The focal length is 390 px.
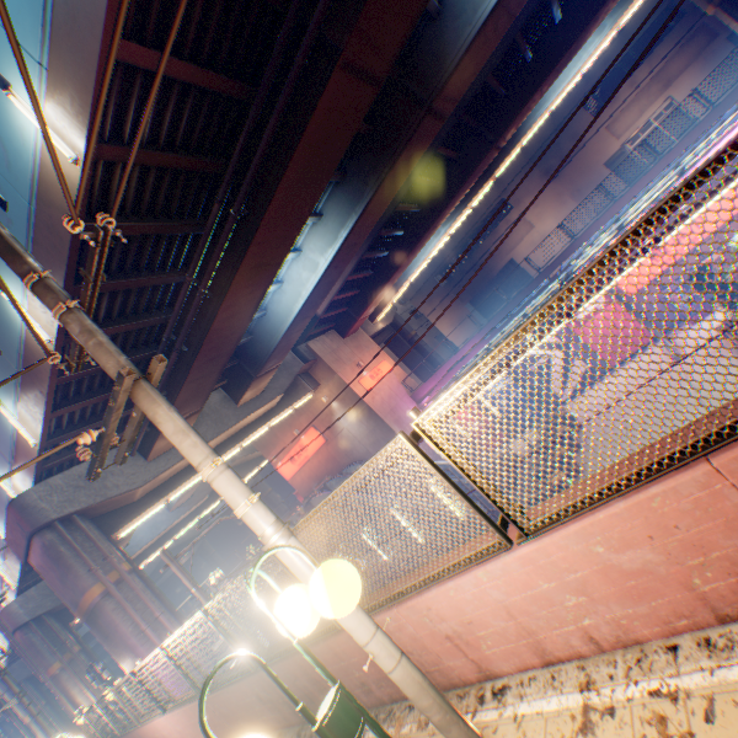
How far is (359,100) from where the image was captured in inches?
361

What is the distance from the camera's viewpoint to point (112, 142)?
293 inches

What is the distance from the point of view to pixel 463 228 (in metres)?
43.8

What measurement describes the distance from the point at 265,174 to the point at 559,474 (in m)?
15.3

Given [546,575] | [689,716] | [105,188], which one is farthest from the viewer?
[105,188]

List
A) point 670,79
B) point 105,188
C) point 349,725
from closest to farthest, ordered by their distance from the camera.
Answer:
point 349,725 → point 105,188 → point 670,79

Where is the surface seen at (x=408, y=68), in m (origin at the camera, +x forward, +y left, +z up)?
(11.95, -1.22, 9.24)

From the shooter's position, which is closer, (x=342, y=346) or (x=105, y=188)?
(x=105, y=188)

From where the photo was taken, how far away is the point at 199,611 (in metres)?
6.01

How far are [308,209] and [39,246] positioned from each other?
6.36 m

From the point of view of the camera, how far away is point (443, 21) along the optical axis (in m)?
11.1

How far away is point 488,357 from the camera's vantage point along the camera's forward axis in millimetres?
2479

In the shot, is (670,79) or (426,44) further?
(670,79)

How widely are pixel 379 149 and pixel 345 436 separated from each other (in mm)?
20340

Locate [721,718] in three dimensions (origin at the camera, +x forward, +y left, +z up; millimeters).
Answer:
(2194, -1933, -1917)

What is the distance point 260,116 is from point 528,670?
10.7m

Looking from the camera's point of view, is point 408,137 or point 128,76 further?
point 408,137

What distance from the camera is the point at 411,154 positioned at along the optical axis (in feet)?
45.1

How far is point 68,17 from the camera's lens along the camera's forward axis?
599 centimetres

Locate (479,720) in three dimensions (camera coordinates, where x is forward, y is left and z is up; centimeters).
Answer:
(346, -95, -304)

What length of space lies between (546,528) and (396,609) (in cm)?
197

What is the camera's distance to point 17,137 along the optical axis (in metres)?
7.53

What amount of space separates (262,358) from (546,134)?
36053 millimetres
